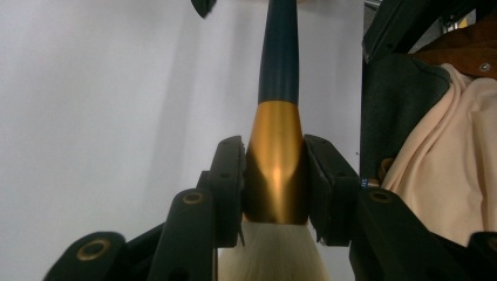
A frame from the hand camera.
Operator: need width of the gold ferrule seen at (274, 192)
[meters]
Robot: Roughly 0.019 meters.
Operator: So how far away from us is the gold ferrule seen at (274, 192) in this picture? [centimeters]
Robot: Approximately 7.8 centimeters.
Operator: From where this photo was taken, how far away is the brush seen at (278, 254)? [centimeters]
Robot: 7.1 centimeters, roughly.
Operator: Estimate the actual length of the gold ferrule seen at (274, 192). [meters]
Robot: I'd guess 0.039 meters.
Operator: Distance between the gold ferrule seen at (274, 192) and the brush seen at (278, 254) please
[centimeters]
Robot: 1.8 centimeters or so.
